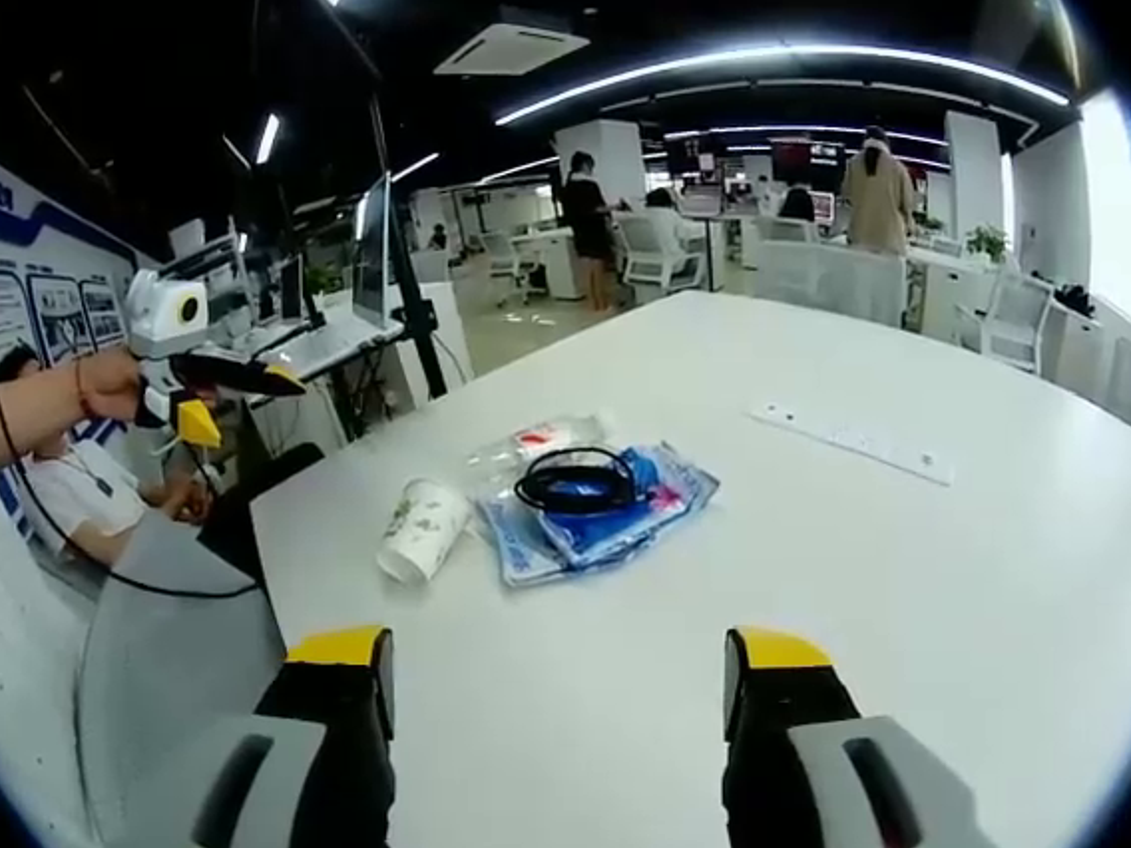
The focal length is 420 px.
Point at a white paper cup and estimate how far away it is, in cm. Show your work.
Pixel: (429, 522)
Opposite edges: (394, 519), (451, 548)
Apparent size = sqrt((451 - 394)**2 + (548 - 519)**2) = 64 px
Real size ~ 5.6 cm
Depth = focal length * real size / apparent size = 420 * 5.6 / 64 = 36.8 cm
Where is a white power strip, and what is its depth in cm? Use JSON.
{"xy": [791, 419], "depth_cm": 48.2}
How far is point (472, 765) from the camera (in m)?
0.209
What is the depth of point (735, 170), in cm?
422.1
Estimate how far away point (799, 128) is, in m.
3.531
